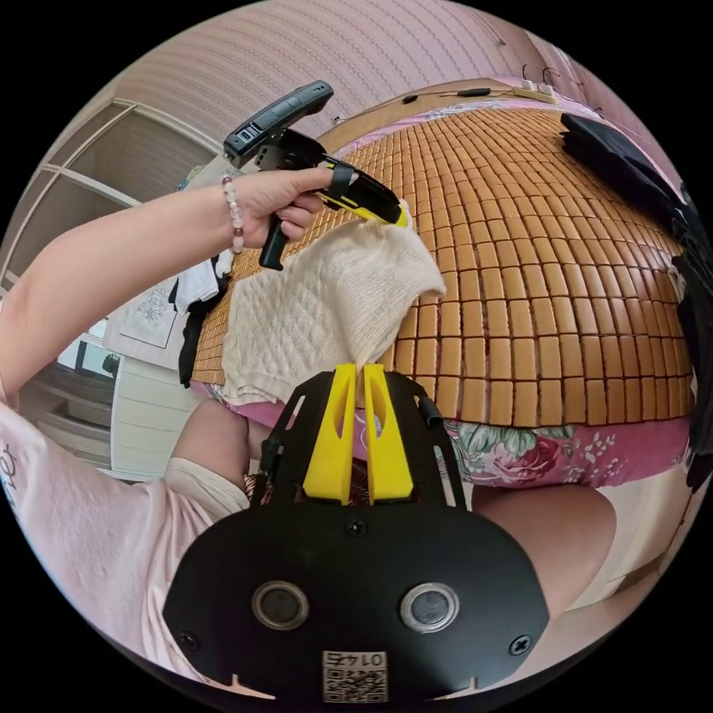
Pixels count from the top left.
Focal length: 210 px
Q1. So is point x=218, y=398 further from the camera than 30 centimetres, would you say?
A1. yes

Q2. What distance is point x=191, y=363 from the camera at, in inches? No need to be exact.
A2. 32 inches

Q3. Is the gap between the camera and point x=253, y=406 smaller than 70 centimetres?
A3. yes

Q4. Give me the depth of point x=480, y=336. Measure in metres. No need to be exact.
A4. 0.20 metres

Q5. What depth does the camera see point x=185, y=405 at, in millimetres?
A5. 1239 millimetres

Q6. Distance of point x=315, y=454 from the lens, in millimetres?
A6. 69 millimetres

